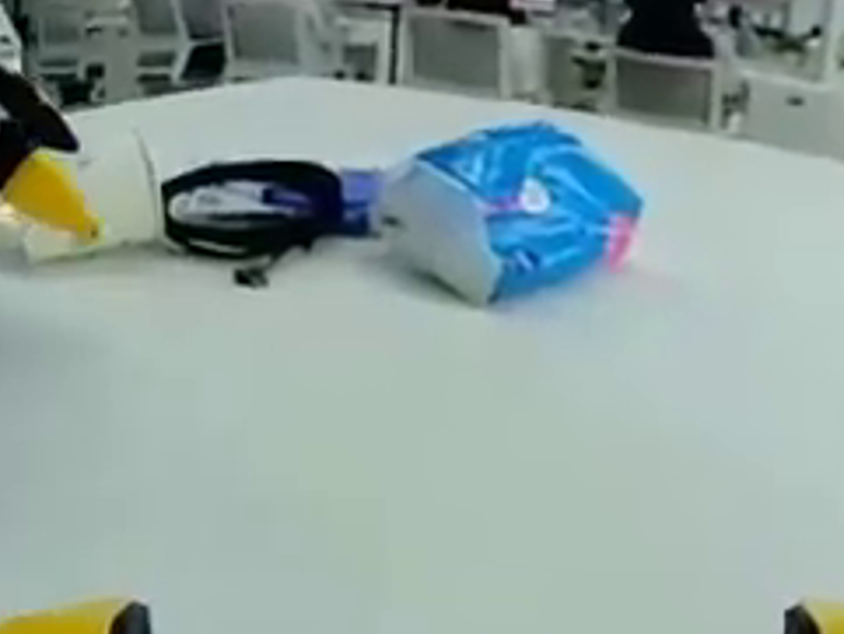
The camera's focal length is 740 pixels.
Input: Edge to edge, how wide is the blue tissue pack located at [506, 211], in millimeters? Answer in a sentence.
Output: The real width of the blue tissue pack located at [506, 211] is roughly 99 millimeters.
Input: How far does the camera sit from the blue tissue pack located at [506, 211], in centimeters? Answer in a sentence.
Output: The estimated depth of the blue tissue pack located at [506, 211] from the camera is 40.2 centimeters.
